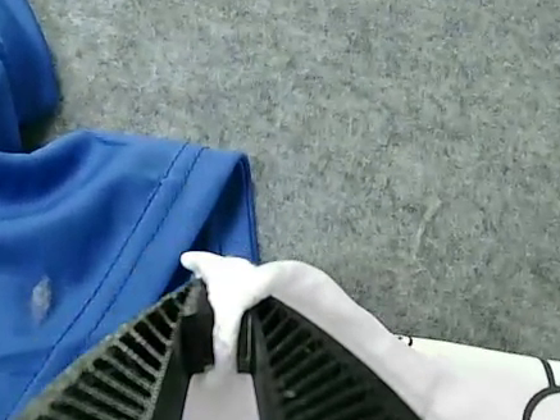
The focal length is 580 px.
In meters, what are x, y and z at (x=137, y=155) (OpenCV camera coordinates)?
(-0.043, -0.016, 0.174)

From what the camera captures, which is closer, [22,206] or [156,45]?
[22,206]

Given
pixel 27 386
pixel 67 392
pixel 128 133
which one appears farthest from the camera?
pixel 128 133

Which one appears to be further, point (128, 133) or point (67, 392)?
point (128, 133)

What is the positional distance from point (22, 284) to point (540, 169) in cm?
17.4

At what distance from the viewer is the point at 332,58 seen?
219mm

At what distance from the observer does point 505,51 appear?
0.228 m

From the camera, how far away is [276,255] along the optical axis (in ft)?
0.624

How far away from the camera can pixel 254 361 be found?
0.113 metres

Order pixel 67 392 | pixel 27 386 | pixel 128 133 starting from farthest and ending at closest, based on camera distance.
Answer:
pixel 128 133 > pixel 27 386 > pixel 67 392

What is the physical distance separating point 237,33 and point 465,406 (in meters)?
0.147

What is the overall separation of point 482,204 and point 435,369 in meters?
0.071

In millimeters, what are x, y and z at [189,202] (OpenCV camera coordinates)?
(-27, -2, 169)

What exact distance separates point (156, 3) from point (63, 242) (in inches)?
4.21

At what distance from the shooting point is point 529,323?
0.634 ft

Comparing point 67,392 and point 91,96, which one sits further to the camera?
point 91,96

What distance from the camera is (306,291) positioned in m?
0.146

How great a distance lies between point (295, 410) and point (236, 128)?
0.129 metres

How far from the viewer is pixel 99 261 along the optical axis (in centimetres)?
16.0

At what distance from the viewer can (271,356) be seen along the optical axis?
0.107m

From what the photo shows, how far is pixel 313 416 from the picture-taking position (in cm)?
9.0

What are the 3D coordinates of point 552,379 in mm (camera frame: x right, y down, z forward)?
(76, 48, 170)

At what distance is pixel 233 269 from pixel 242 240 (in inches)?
1.92
